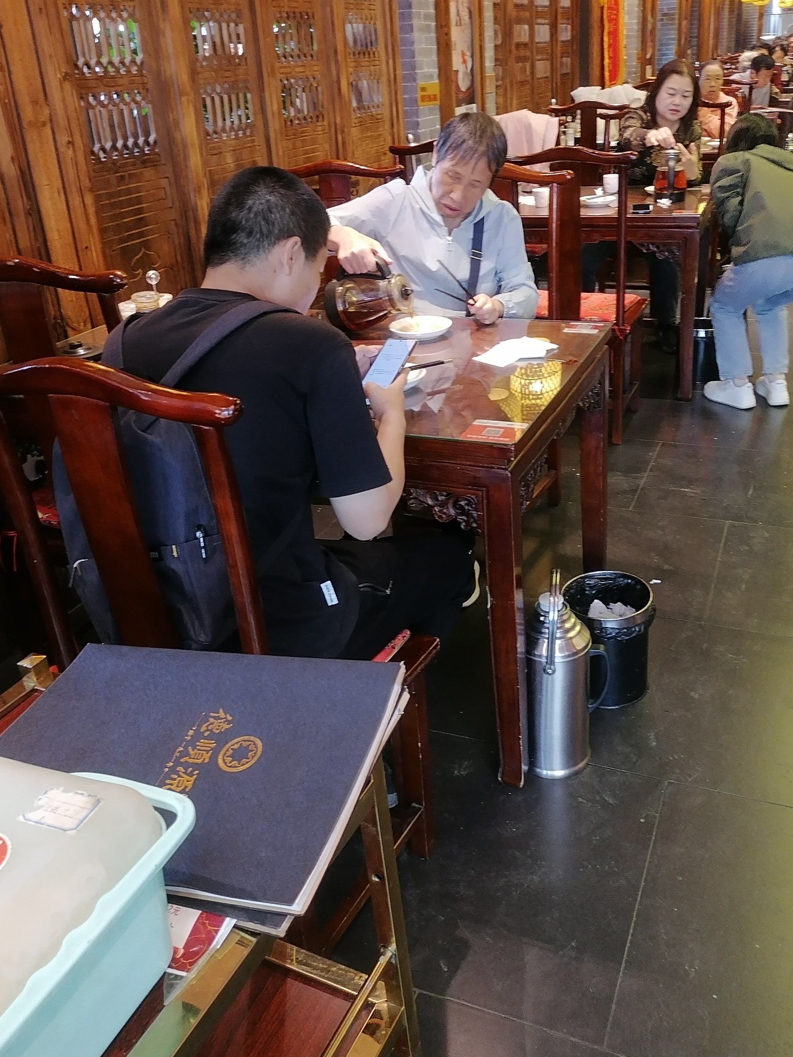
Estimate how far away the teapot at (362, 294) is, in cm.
235.4
